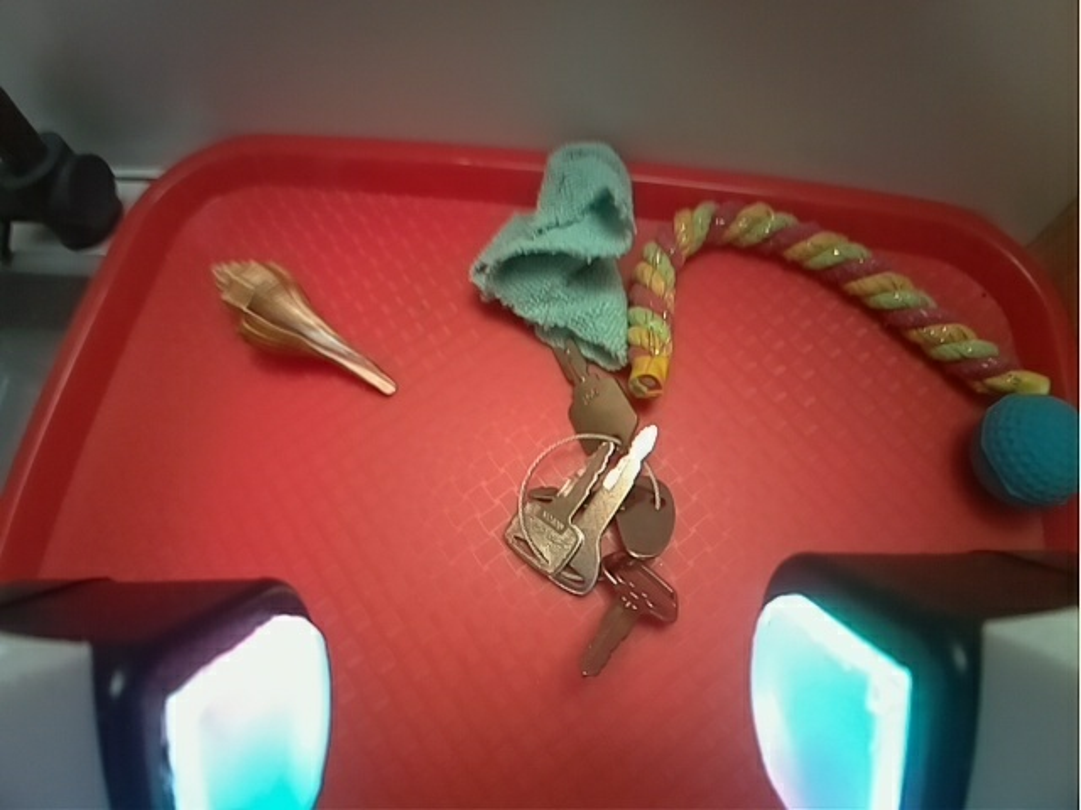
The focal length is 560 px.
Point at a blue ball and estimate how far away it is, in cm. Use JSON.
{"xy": [1026, 446], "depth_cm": 17.2}
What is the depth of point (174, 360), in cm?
22.9
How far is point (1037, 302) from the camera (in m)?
0.206
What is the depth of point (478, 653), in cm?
18.3
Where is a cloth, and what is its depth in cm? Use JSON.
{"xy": [566, 253], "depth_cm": 20.7}
